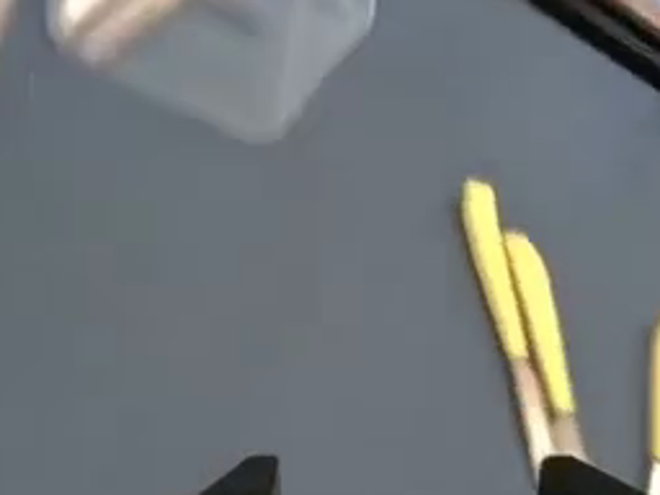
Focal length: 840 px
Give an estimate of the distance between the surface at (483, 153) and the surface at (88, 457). About 12.8 inches
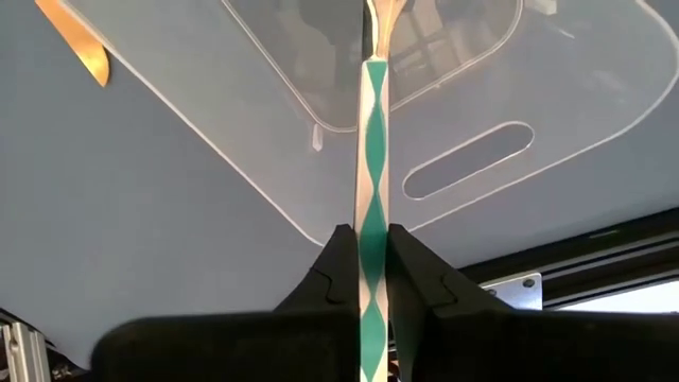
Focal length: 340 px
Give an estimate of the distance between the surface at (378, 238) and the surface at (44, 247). About 11.4 inches
